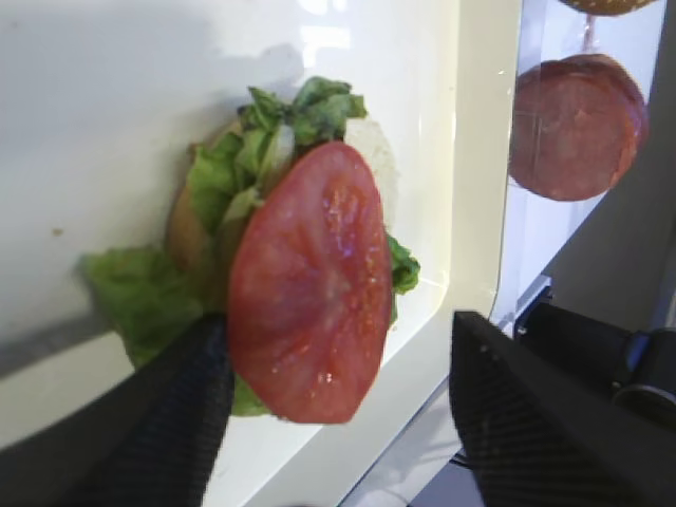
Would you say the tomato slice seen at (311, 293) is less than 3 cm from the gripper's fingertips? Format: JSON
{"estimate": true}
